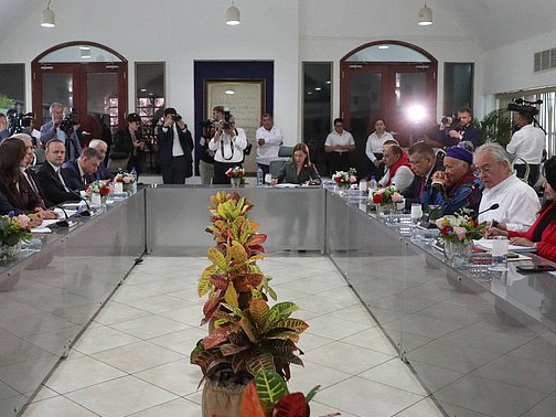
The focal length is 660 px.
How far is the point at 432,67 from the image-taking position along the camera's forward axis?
12.2m

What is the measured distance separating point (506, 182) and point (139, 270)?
3374 mm

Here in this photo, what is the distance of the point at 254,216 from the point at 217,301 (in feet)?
14.1

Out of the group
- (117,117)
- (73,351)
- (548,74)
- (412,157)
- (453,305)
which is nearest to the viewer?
(453,305)

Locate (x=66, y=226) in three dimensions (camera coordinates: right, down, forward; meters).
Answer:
(-1.28, 0.11, 3.94)

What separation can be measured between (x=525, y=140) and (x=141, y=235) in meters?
4.75

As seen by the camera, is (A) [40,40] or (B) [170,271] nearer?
(B) [170,271]

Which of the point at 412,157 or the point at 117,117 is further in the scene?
the point at 117,117

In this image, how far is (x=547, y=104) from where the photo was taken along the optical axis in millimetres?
10155

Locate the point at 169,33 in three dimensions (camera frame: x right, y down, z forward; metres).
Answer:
(-1.89, -3.05, 11.37)

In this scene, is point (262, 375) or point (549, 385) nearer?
point (262, 375)

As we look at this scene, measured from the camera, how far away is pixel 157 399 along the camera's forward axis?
3.17m

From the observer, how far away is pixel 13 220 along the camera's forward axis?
2.89 m

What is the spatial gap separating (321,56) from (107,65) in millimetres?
3832

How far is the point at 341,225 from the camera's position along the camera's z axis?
6112mm

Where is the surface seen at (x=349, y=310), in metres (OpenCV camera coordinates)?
(0.50, 0.73, 4.87)

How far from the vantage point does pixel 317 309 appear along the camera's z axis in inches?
192

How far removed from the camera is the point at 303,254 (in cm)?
706

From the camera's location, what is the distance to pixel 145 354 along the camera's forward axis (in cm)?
380

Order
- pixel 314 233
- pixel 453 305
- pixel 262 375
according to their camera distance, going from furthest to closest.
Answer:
pixel 314 233 > pixel 453 305 > pixel 262 375

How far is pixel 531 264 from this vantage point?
116 inches

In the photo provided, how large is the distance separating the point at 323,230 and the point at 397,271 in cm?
305

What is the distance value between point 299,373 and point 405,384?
0.54 metres
